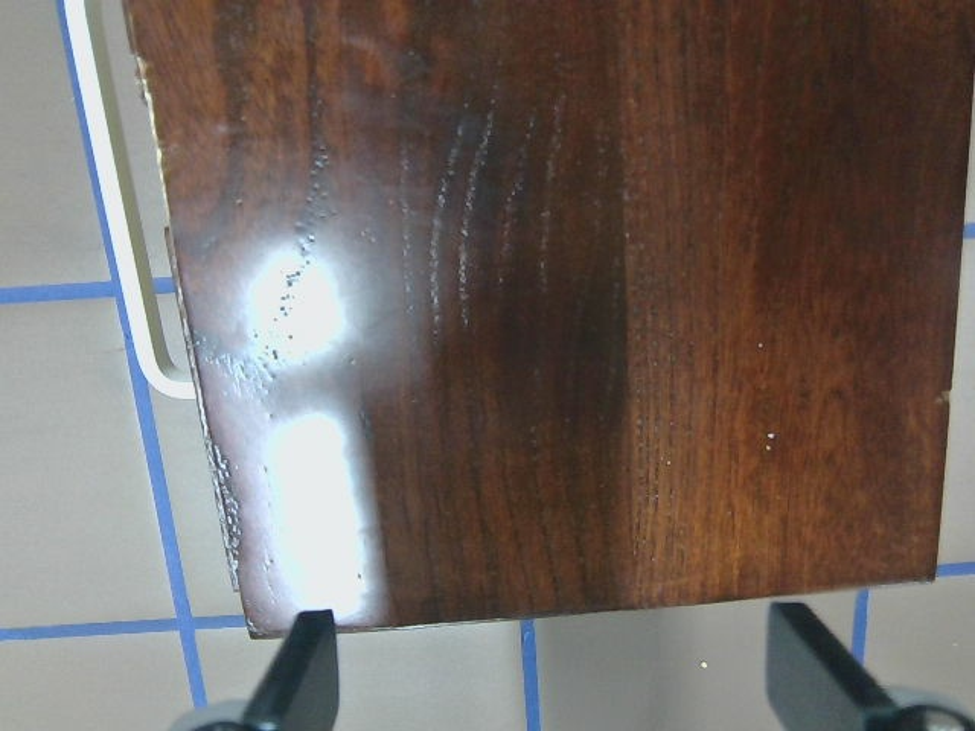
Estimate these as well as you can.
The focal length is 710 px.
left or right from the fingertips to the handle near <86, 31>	left
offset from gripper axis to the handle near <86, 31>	left: 6 in, up: 7 in
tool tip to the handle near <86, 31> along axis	5 in
